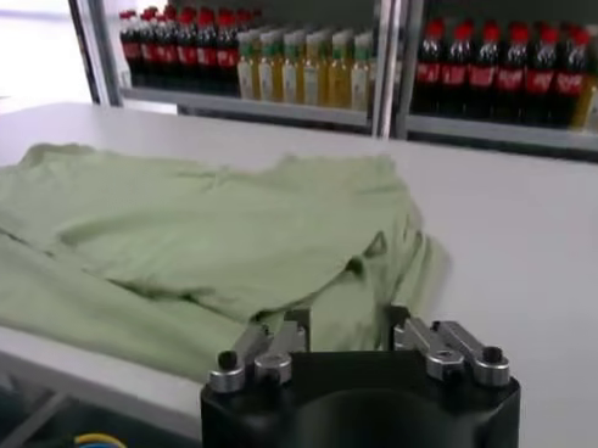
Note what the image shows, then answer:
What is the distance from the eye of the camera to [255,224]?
17.23 inches

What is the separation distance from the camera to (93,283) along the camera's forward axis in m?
0.35

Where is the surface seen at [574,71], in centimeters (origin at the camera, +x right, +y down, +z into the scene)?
(67.6, -37.6, 92.9)

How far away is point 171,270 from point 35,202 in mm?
238

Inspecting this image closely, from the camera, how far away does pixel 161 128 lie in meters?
0.77

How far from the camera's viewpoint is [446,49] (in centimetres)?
103.6

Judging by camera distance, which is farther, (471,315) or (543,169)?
(543,169)

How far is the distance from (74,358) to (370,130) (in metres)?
0.92

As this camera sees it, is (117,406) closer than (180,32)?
Yes

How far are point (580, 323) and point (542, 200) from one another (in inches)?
9.40

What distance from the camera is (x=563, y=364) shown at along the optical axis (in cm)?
27.0

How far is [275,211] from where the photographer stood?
1.524 ft

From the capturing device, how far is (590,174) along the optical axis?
565mm

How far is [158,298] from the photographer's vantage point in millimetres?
342

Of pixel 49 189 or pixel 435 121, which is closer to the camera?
pixel 49 189

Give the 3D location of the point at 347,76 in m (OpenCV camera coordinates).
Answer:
(0.142, -0.423, 1.152)

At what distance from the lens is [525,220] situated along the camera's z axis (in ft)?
1.48

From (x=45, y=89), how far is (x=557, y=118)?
265.8cm

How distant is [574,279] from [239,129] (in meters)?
0.59

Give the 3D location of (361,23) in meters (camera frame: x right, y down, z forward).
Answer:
(0.212, -0.677, 1.354)

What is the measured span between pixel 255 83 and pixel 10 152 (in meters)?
0.75

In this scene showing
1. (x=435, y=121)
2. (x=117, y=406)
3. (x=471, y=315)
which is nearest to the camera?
(x=117, y=406)

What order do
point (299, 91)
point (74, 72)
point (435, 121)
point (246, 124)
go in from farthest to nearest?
point (74, 72), point (299, 91), point (435, 121), point (246, 124)
